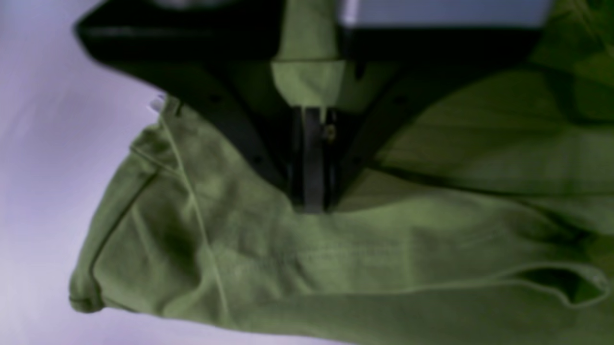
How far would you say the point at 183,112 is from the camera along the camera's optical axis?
143 millimetres

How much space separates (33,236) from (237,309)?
173mm

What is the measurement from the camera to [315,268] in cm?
11.8

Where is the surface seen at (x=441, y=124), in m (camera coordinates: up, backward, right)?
(0.024, -0.129, 0.066)

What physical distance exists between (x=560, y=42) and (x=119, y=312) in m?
0.275

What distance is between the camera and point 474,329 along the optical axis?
111 mm

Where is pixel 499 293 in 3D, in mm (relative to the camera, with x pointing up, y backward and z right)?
(-51, -111, 82)

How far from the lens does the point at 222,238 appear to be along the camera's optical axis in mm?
123

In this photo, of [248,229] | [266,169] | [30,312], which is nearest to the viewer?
[266,169]

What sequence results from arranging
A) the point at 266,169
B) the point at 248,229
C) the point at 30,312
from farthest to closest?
the point at 30,312
the point at 248,229
the point at 266,169

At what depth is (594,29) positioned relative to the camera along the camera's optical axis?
12.2 cm

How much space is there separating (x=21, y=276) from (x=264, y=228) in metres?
0.195

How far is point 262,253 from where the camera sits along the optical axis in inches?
4.73

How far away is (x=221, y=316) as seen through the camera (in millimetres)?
119

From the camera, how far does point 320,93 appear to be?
0.136m

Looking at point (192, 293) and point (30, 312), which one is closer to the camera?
point (192, 293)

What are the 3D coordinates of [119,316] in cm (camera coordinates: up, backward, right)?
(-8.2, -14.8, -10.7)

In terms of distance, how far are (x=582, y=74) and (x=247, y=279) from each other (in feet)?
0.616

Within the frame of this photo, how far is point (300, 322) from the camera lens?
0.118m

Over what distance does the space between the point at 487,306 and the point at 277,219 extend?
0.099 meters

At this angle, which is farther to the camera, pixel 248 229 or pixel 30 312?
pixel 30 312

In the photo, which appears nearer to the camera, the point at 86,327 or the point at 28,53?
the point at 86,327

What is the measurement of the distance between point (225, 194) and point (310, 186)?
0.173 feet
